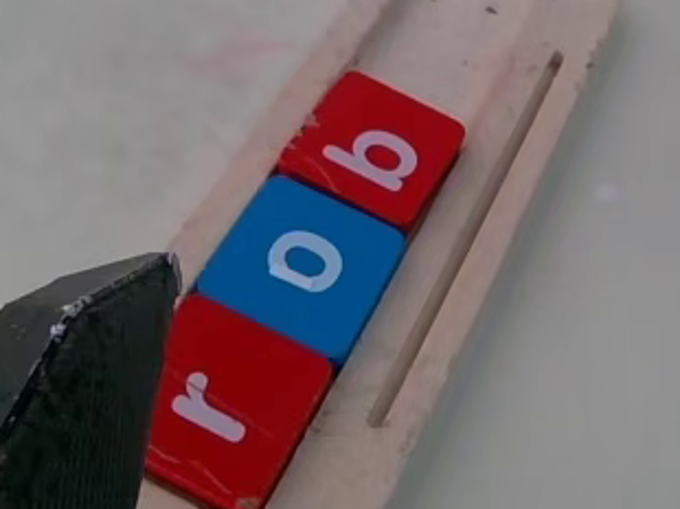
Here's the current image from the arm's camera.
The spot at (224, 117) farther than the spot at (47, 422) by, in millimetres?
128 millimeters
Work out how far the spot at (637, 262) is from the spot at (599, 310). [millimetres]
16 millimeters
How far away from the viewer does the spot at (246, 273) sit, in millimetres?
168 millimeters
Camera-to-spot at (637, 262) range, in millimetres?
187 millimeters
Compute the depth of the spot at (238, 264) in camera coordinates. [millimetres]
168 millimeters
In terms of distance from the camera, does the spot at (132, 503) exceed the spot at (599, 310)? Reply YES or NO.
NO
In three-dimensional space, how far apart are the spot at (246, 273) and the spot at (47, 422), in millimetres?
98 millimeters
